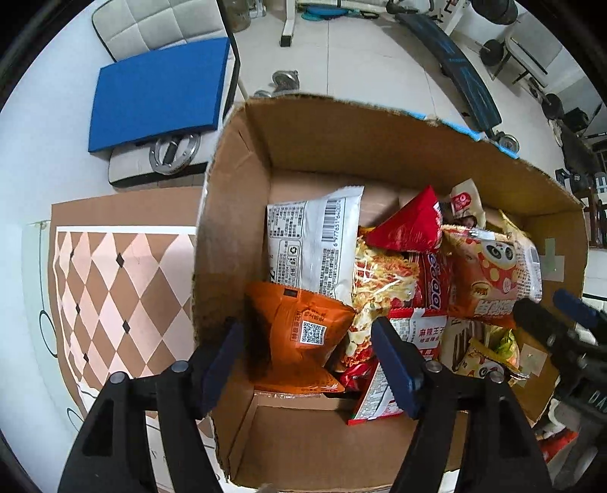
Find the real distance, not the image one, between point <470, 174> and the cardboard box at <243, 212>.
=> Approx. 16.9 cm.
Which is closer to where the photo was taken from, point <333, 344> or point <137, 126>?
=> Point <333, 344>.
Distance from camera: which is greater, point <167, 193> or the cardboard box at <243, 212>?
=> Point <167, 193>.
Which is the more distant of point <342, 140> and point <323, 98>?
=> Point <342, 140>.
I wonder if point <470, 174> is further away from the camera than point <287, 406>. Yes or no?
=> No.
